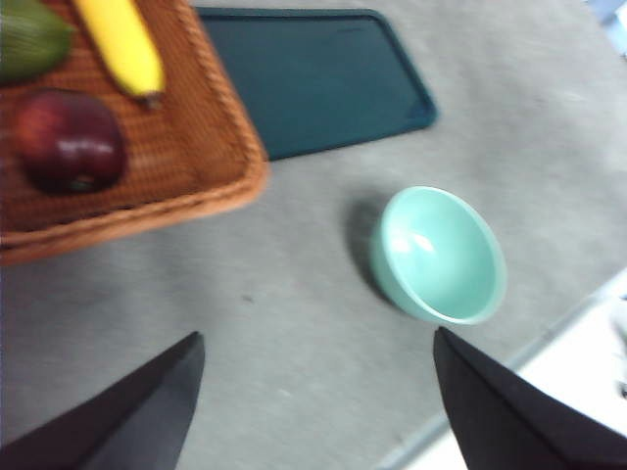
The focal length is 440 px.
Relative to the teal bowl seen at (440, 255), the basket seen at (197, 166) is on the left in the image.
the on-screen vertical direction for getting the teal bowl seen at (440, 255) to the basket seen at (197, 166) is up
